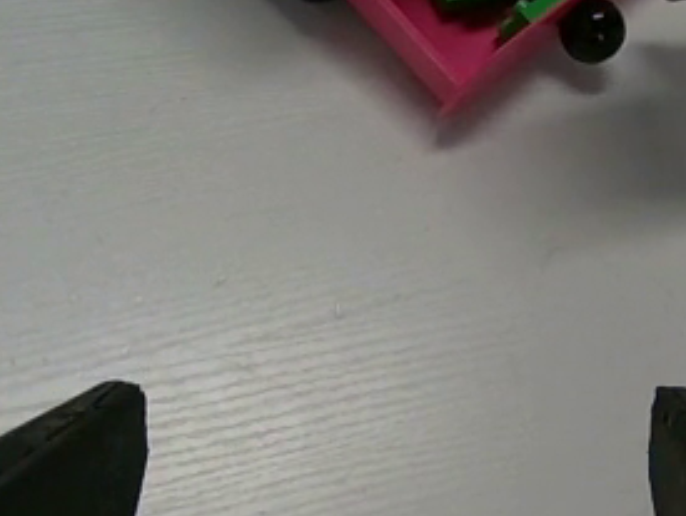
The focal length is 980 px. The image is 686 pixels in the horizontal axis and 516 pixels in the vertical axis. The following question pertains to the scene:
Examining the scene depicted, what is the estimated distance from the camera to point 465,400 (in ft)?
1.271

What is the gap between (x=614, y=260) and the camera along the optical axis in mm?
427

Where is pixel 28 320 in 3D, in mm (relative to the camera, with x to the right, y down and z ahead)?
(-116, 23, 373)

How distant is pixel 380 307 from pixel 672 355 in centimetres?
12.9

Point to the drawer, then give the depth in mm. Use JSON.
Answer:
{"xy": [400, 1], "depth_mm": 454}

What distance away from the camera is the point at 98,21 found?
0.434 m

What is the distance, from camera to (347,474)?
0.367 m

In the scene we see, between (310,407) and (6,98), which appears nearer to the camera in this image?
(310,407)

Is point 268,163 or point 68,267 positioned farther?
point 268,163

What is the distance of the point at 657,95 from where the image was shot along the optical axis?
0.471m

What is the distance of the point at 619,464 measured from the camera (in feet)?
1.267

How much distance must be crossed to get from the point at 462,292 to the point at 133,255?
0.133m

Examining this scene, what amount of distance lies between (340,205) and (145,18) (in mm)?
120

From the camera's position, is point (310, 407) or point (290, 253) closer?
point (310, 407)

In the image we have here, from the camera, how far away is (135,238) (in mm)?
394

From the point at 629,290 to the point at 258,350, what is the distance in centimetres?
16.5

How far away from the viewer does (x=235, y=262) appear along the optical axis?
39.7 cm

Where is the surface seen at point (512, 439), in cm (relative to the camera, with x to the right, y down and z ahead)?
(6.8, 7.2, 38.4)
